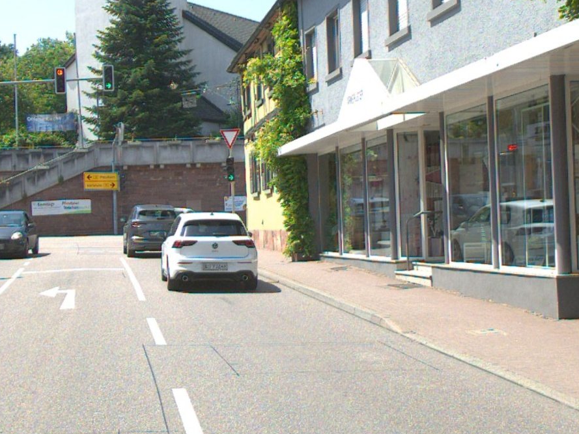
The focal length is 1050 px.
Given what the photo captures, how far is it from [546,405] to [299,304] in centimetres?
907

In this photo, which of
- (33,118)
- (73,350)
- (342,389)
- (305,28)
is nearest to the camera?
(342,389)

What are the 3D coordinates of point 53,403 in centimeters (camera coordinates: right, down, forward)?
(-191, 143, 842)

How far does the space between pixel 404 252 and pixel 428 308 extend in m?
5.55

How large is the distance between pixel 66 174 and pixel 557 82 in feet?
170

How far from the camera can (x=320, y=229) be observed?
2657 centimetres

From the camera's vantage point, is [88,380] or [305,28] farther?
[305,28]

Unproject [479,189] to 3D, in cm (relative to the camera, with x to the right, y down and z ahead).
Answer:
(313, -44, 1753)

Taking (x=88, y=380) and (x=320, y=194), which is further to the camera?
(x=320, y=194)

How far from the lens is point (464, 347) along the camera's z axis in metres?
11.7

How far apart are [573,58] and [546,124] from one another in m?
2.06

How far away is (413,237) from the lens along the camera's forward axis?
67.4 feet

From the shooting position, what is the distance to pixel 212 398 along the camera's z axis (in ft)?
28.6

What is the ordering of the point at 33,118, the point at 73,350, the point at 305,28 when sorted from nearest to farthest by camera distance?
the point at 73,350
the point at 305,28
the point at 33,118

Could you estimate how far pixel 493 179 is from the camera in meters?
15.6

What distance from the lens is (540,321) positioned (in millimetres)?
13039

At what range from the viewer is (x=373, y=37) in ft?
68.4

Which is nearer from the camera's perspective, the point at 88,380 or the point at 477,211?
the point at 88,380

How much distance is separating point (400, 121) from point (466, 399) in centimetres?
1089

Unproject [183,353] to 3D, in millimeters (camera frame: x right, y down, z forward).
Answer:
(-1146, 1411, 11377)

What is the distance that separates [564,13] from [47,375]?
6.86 m

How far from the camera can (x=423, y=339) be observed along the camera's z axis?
41.0ft

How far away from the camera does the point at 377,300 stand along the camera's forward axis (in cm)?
1635
